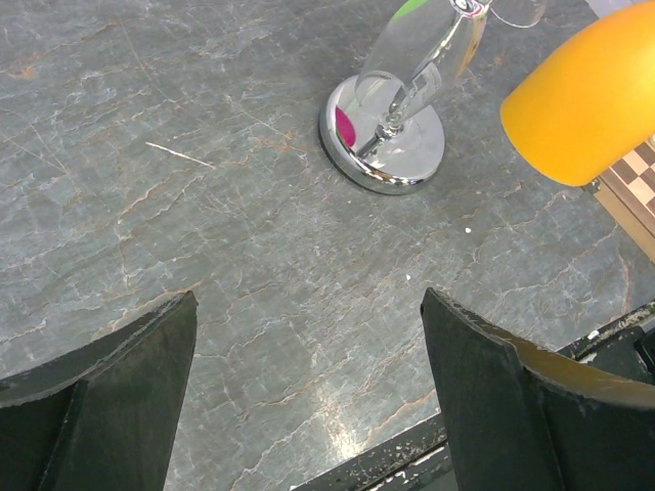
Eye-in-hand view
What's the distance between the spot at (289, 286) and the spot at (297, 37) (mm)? 316 mm
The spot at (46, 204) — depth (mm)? 371 mm
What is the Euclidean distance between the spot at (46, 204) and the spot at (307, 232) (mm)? 230 mm
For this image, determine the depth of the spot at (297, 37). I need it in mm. 532 mm
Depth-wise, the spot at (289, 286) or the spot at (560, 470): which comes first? the spot at (560, 470)
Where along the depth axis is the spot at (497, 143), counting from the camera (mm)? 554 mm
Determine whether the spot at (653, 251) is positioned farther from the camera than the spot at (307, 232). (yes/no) yes
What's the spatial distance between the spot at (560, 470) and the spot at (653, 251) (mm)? 595 mm
